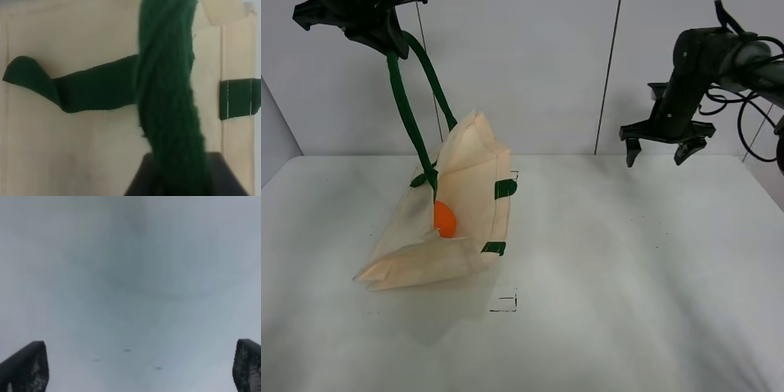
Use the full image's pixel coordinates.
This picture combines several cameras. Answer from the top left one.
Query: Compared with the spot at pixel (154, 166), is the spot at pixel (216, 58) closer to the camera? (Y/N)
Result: N
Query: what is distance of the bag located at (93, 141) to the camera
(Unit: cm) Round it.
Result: 42 cm
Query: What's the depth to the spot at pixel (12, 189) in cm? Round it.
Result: 42 cm
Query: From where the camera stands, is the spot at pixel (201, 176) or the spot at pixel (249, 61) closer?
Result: The spot at pixel (201, 176)
